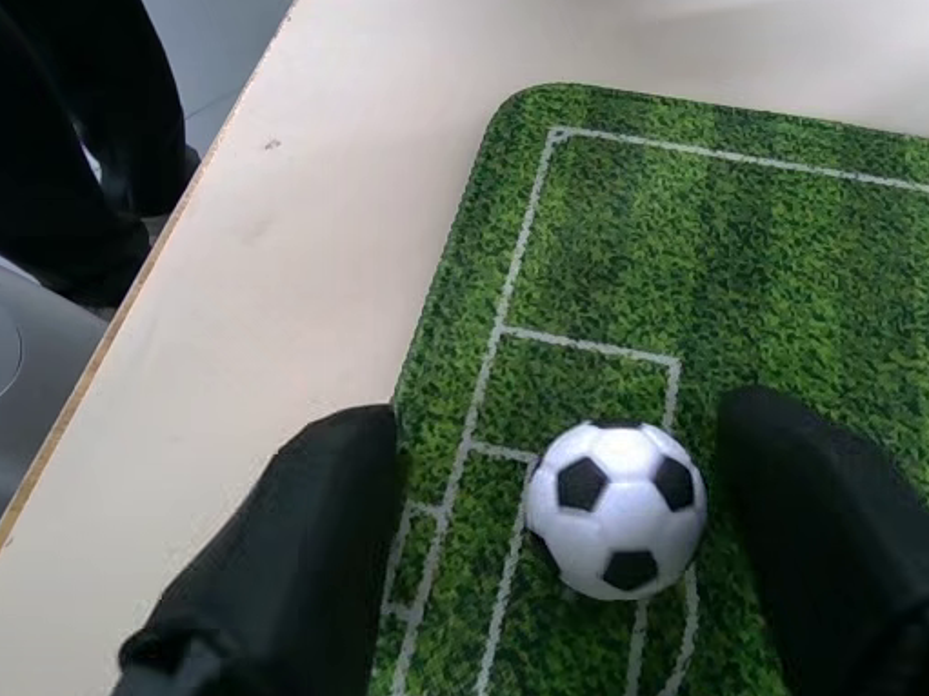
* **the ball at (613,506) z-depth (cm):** 9
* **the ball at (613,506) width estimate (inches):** 1
